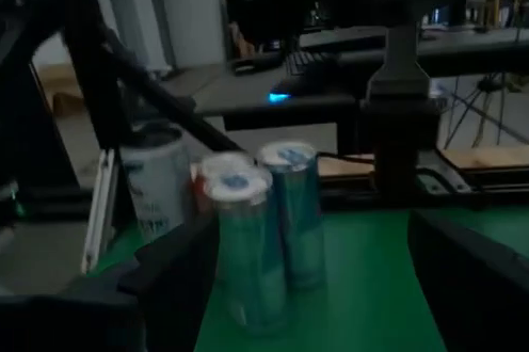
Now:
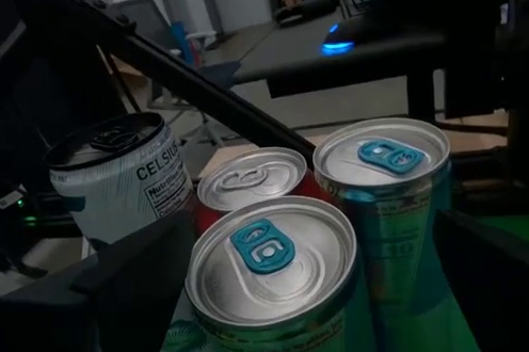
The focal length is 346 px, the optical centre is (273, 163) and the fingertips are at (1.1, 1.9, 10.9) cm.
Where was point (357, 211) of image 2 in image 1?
[276, 177]
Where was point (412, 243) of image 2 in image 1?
[299, 193]
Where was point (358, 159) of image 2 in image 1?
[278, 156]
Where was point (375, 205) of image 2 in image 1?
[283, 174]
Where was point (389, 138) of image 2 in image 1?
[292, 148]
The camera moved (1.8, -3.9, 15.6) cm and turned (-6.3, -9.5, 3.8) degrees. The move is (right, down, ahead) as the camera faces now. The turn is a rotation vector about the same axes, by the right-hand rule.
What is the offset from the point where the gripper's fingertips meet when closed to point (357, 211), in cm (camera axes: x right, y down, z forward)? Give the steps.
Same point in image 1: (276, 177)
Lens distortion: small
Corrected for the turn = (276, 177) rotated by (6.3, 9.5, -3.8) degrees = (334, 137)
Shift in y = 137 - 211 = -74 px
Pixels from centre = 137 - 163 = -26 px
Depth = (focal length * move down - pixels from centre * move ahead) / shift = (346 * (-3.9) - (-26) * 15.6) / (-74) = (-1349.4 - (-405.6)) / (-74) = -943.8 / (-74) = 12.8 cm
Right of the camera = (x - centre x) * depth / focal length = (357 - 273) * 12.8 / 346 = 3.1 cm
Down from the camera = (y - centre y) * depth / focal length = (211 - 163) * 12.8 / 346 = 1.8 cm
From the fingertips = (right, down, depth) - fingertips = (3.1, 1.8, 12.8) - (1.1, 1.9, 10.9) = (2.0, -0.1, 1.9) cm
Is that point where the fingertips would close? no
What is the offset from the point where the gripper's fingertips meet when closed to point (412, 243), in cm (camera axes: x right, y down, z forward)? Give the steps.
Same point in image 1: (299, 193)
Lens distortion: small
Corrected for the turn = (299, 193) rotated by (6.3, 9.5, -3.8) degrees = (359, 151)
Shift in y = 151 - 243 = -92 px
Pixels from centre = 151 - 163 = -12 px
Depth = (focal length * move down - pixels from centre * move ahead) / shift = (346 * (-3.9) - (-12) * 15.6) / (-92) = (-1349.4 - (-187.2)) / (-92) = -1162.2 / (-92) = 12.6 cm
Right of the camera = (x - centre x) * depth / focal length = (412 - 273) * 12.6 / 346 = 5.1 cm
Down from the camera = (y - centre y) * depth / focal length = (243 - 163) * 12.6 / 346 = 2.9 cm
From the fingertips = (right, down, depth) - fingertips = (5.1, 2.9, 12.6) - (1.1, 1.9, 10.9) = (4.0, 1.0, 1.7) cm
Is that point where the fingertips would close? maybe
